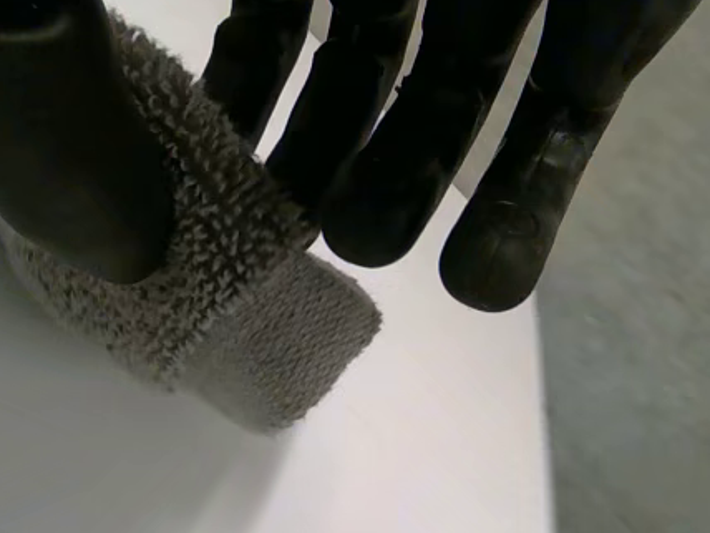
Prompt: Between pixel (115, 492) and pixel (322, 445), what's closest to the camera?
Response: Pixel (115, 492).

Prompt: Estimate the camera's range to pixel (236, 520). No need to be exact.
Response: 185mm.

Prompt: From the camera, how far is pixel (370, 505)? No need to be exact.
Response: 235mm.

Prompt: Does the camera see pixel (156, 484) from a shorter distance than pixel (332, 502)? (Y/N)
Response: Y.

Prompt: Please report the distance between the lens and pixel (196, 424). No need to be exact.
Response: 195mm.

